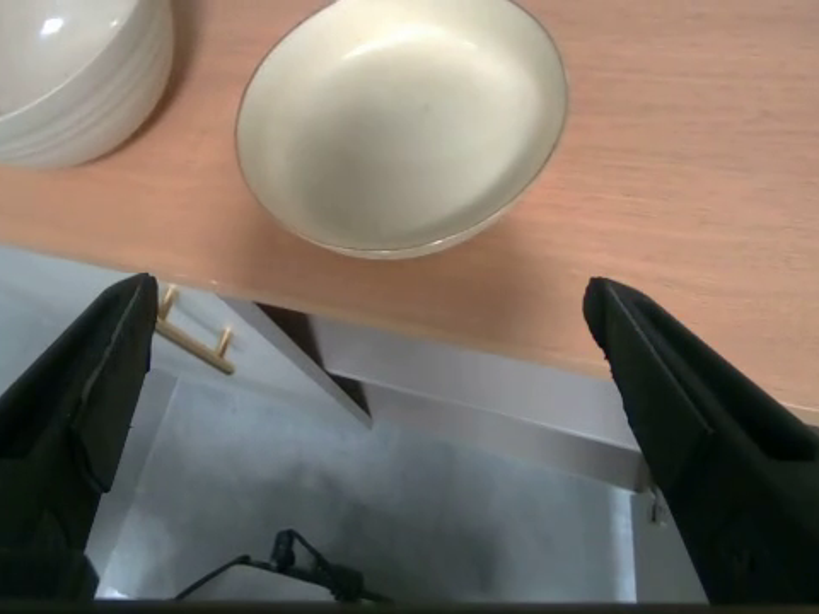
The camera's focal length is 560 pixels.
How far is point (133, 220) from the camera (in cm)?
30.8
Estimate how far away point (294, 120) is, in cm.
31.2
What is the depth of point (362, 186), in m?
0.282
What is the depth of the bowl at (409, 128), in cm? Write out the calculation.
Actual size ≈ 15.6 cm
Edges: (238, 128), (562, 128)
Size in pixels = 562 - 238 = 324 px
Depth = focal length * actual size / size in pixels = 560 * 15.6 / 324 = 27.0 cm
